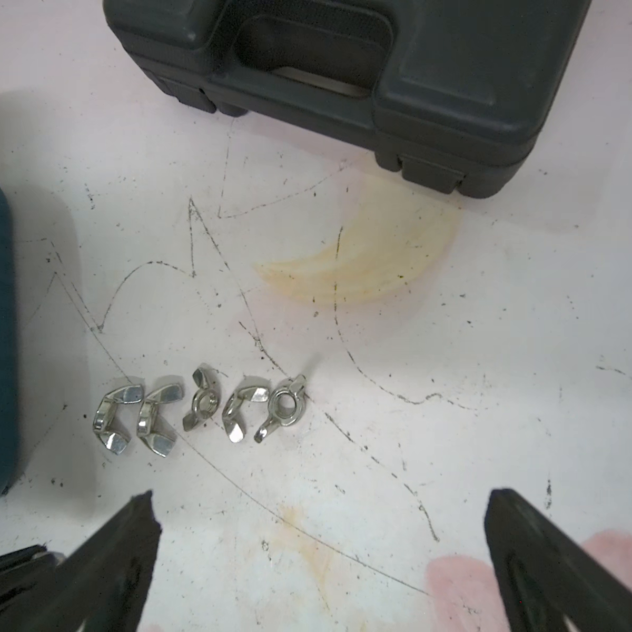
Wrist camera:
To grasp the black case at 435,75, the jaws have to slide right.
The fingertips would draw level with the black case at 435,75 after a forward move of 0.108 metres.
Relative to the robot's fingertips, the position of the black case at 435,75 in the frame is higher.
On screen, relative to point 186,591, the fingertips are higher.
